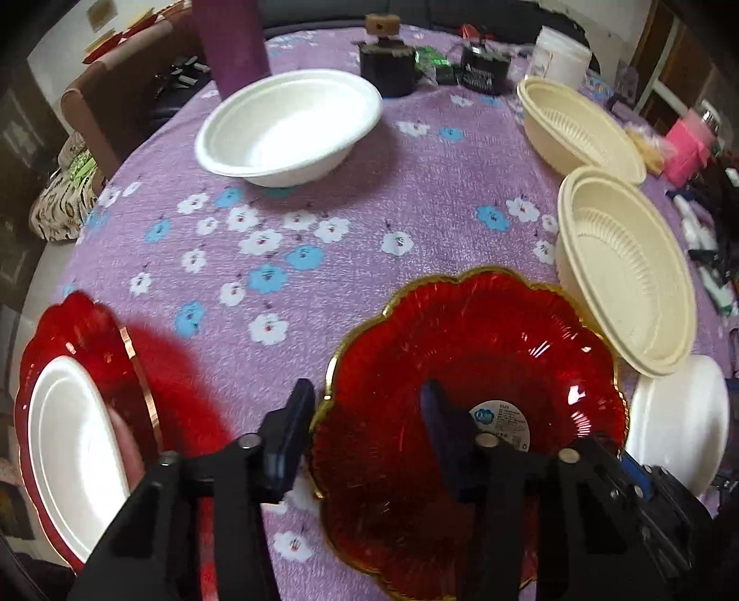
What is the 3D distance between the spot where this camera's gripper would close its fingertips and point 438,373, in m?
0.034

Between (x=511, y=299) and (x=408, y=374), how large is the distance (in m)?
0.062

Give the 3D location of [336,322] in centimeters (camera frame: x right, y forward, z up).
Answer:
(-1.6, 14.7, -0.6)

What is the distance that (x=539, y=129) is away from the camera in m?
0.161

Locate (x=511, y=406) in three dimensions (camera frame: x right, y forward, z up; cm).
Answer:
(7.3, 12.6, -4.8)

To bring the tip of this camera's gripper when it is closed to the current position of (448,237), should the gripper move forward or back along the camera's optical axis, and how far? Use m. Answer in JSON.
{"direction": "forward", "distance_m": 0.035}

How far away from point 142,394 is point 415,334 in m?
0.124

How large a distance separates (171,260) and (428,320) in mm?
172

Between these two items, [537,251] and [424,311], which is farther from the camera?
[537,251]

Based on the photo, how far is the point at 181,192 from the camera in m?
0.183

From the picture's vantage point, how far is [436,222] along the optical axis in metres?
0.169

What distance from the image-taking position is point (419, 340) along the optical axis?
12.8 centimetres

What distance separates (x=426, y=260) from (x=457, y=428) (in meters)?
0.102

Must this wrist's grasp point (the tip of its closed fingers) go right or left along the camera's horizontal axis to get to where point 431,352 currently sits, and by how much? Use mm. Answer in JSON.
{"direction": "right", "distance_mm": 30}

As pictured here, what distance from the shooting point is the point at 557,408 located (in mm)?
122

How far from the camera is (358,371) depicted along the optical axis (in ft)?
0.380

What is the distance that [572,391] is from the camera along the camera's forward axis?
0.119m

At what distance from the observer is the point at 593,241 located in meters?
0.156

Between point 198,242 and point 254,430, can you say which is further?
point 198,242

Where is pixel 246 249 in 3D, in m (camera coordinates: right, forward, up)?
(-0.076, 0.162, 0.038)

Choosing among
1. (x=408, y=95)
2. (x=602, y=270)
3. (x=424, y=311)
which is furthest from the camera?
(x=408, y=95)

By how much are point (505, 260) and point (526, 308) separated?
0.046m

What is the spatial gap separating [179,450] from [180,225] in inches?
6.12

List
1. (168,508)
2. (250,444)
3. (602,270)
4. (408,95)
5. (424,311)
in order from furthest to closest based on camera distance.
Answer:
1. (408,95)
2. (602,270)
3. (424,311)
4. (250,444)
5. (168,508)

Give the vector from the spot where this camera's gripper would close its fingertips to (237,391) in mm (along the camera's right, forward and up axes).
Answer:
(-68, 3, -7)

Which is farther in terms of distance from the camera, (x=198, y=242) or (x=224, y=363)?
(x=198, y=242)

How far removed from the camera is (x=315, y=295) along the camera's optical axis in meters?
0.153
